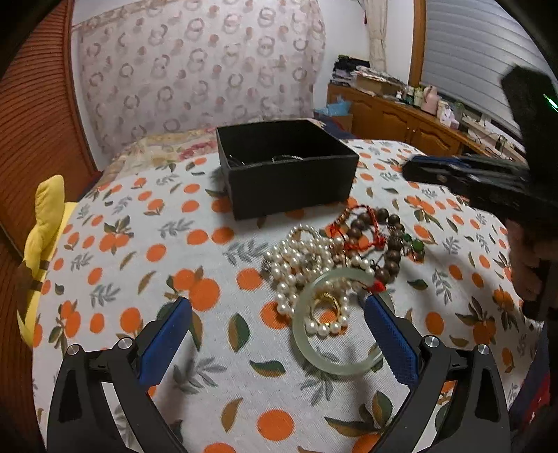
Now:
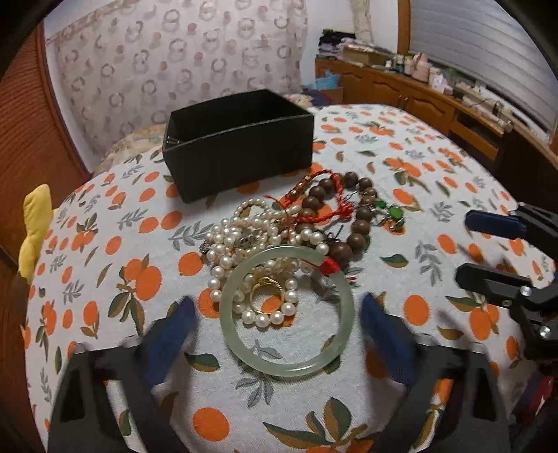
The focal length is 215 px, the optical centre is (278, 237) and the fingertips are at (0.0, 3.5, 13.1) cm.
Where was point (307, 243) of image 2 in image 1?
[358, 267]
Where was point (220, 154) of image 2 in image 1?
[279, 181]
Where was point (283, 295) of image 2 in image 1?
[339, 308]
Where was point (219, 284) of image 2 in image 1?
[286, 299]
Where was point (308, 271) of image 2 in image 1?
[356, 290]
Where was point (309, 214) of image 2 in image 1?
[354, 243]
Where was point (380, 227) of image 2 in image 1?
[405, 256]
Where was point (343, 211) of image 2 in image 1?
[379, 242]
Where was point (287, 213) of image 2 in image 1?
[337, 241]
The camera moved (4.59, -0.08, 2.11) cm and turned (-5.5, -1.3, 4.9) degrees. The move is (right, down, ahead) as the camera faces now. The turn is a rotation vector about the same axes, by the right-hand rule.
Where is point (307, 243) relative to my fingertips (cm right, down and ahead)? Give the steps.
In image 1: (358, 267)
Lens distortion: too large to triangulate
Estimated depth ≈ 13.3 cm
Right of the camera = (x - centre x) · depth / focal length = (307 - 278) · 13.3 / 215 = 1.8 cm
Down from the camera = (y - centre y) · depth / focal length = (243 - 237) · 13.3 / 215 = 0.4 cm
From the fingertips = (right, down, depth) - fingertips = (1.8, 0.4, 13.3) - (0.0, 3.5, 13.1) = (1.8, -3.1, 0.2) cm
Between the fingers? no
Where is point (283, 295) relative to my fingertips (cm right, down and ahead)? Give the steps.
In image 1: (339, 308)
Lens distortion: small
With the camera's turn undone = (339, 308) rotated by (5.5, 1.3, -4.9) degrees = (348, 281)
Disparity in x = 348 - 283 = 65 px
Pixels from centre = 348 - 278 = 70 px
Depth = (focal length · move right - pixels from centre · move ahead) / disparity = (215 · 4.59 - 70 · 2.11) / 65 = (986.85 - 147.7) / 65 = 839.15 / 65 = 12.9 cm
Right of the camera = (x - centre x) · depth / focal length = (283 - 278) · 12.9 / 215 = 0.3 cm
Down from the camera = (y - centre y) · depth / focal length = (295 - 237) · 12.9 / 215 = 3.5 cm
From the fingertips = (right, down, depth) - fingertips = (0.3, 3.5, 12.9) - (0.0, 3.5, 13.1) = (0.3, 0.0, -0.2) cm
Between the fingers? yes
